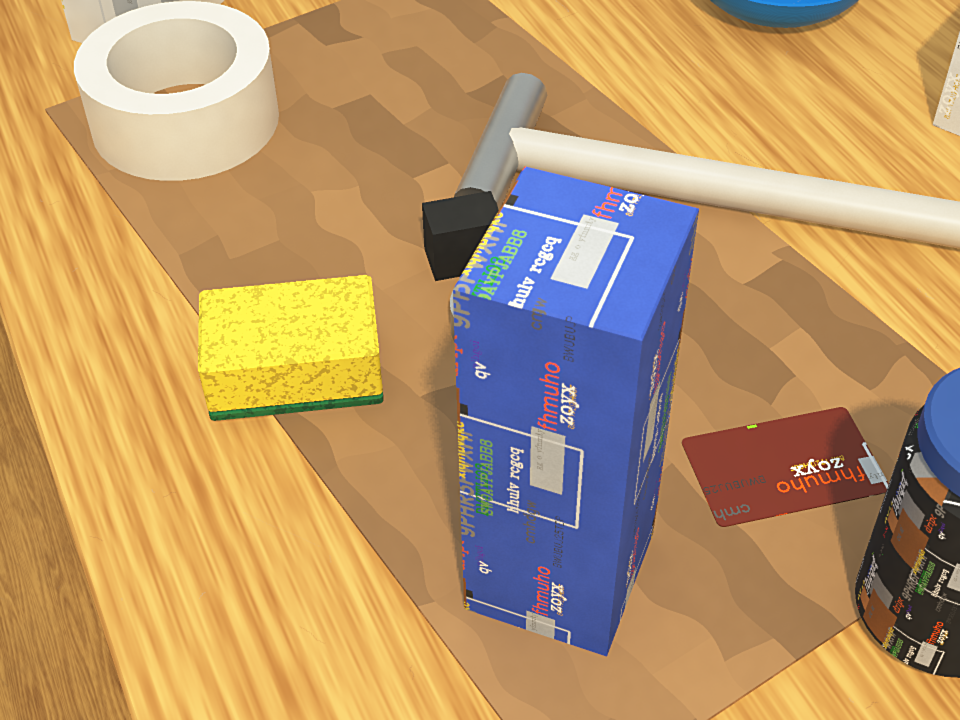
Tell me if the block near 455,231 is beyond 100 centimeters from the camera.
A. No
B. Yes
A
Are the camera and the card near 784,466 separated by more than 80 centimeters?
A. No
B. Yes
A
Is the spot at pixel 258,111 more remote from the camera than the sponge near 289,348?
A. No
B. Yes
B
